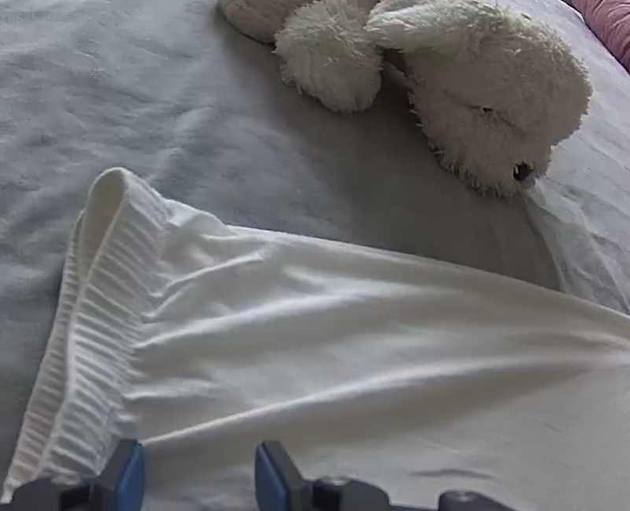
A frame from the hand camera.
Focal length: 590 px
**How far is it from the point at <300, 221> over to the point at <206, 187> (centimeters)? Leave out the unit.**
4.5

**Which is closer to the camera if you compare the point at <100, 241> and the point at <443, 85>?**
point at <100, 241>

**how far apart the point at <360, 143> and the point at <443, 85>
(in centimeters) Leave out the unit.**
6.8

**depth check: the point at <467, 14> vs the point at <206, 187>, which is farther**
point at <467, 14>

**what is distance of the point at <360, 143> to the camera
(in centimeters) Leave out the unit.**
33.6

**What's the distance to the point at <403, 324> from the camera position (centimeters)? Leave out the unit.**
23.6

